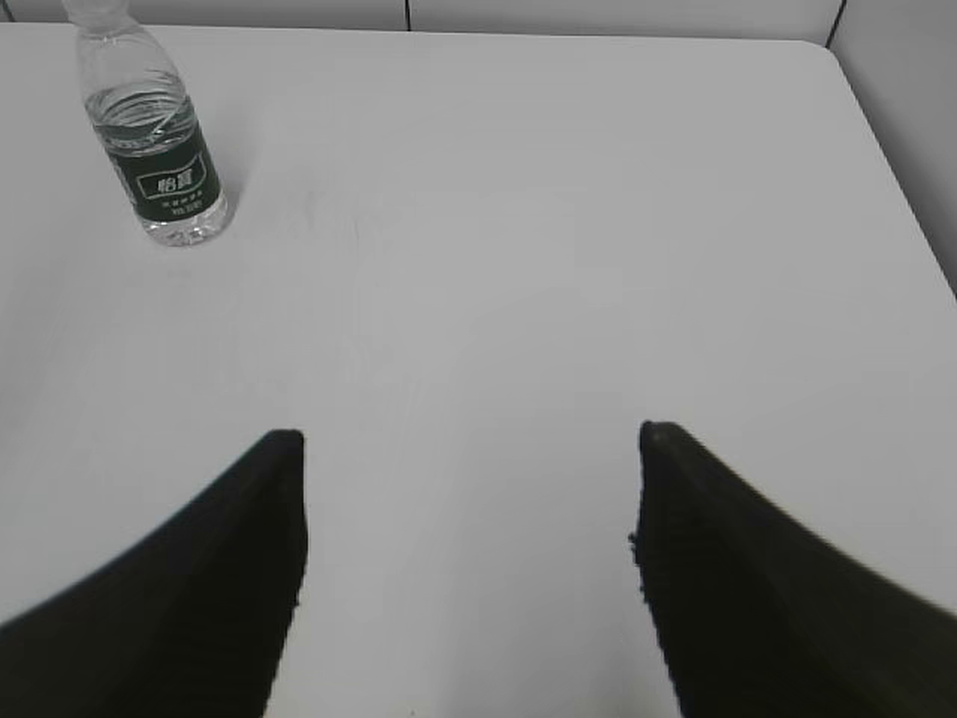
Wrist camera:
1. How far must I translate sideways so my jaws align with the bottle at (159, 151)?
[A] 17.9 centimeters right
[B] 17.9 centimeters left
B
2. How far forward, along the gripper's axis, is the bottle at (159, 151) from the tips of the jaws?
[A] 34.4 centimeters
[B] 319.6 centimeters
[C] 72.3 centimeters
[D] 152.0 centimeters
A
